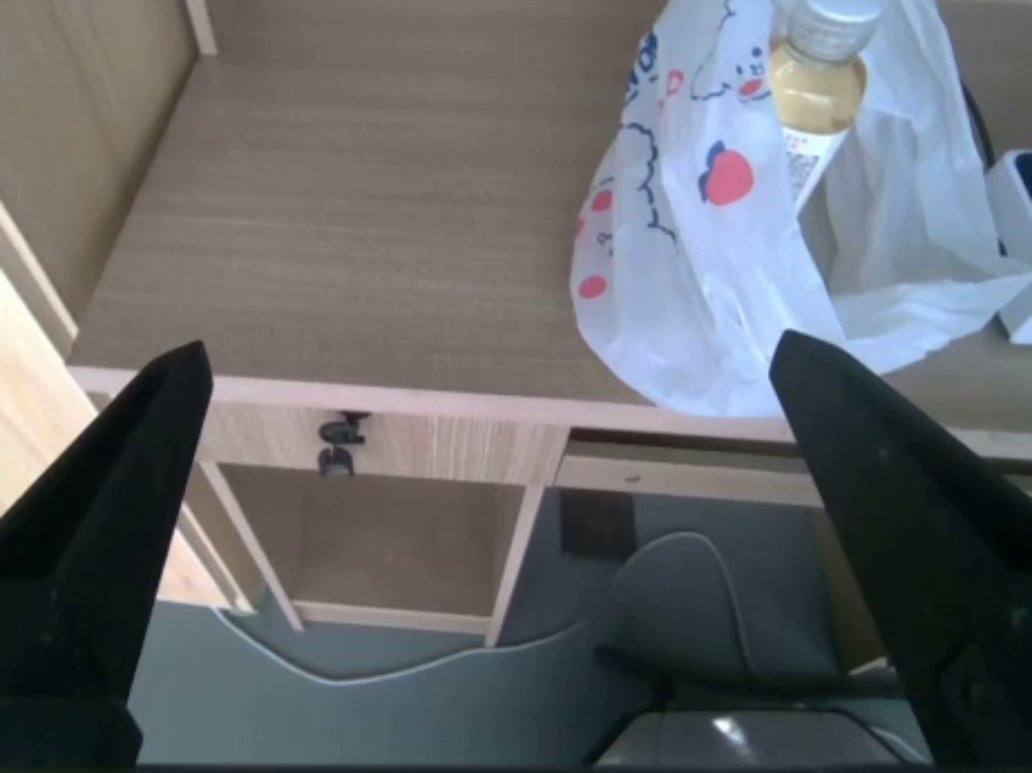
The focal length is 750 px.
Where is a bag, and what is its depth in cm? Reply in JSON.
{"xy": [713, 269], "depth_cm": 35.7}
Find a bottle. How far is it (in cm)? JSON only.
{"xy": [816, 79], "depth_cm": 36.6}
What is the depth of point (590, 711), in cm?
97.3
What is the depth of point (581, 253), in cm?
44.8
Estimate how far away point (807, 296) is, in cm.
33.2
